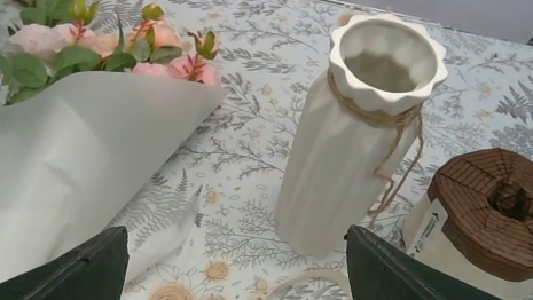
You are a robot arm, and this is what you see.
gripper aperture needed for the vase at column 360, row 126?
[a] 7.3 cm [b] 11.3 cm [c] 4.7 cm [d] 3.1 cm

[a]

